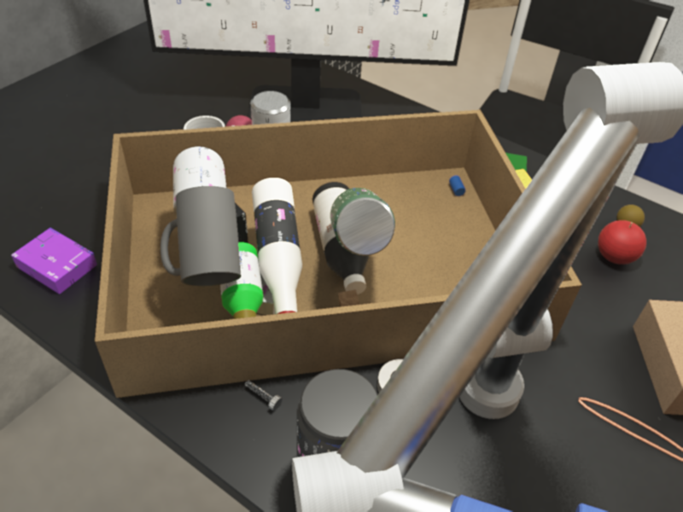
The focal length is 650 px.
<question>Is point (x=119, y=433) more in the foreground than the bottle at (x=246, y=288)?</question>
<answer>no</answer>
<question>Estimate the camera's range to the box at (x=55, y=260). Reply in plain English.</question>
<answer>Its depth is about 945 millimetres.</answer>
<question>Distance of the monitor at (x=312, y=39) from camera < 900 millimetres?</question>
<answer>no</answer>
